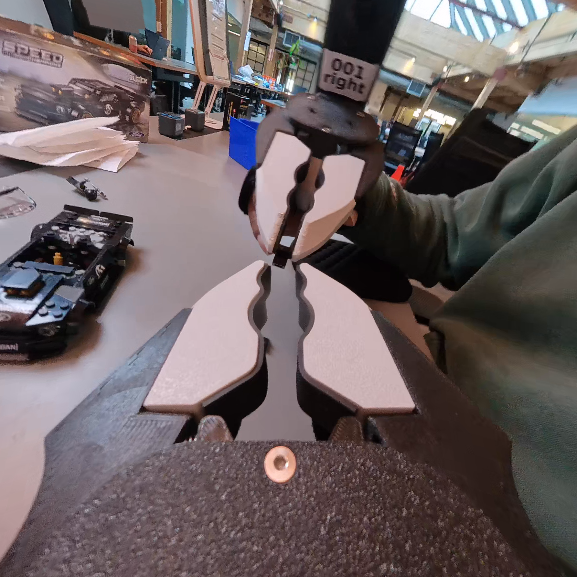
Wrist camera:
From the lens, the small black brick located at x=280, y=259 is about 0.15 metres away.
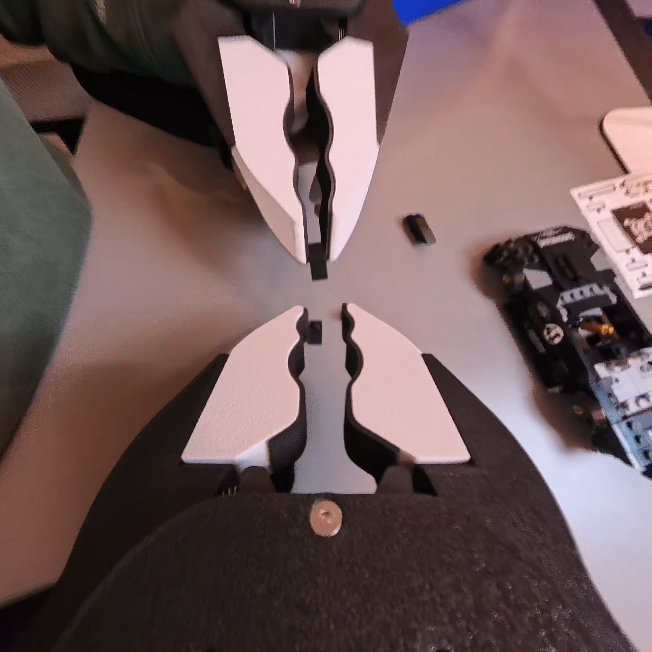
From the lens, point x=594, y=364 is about 0.17 metres away.
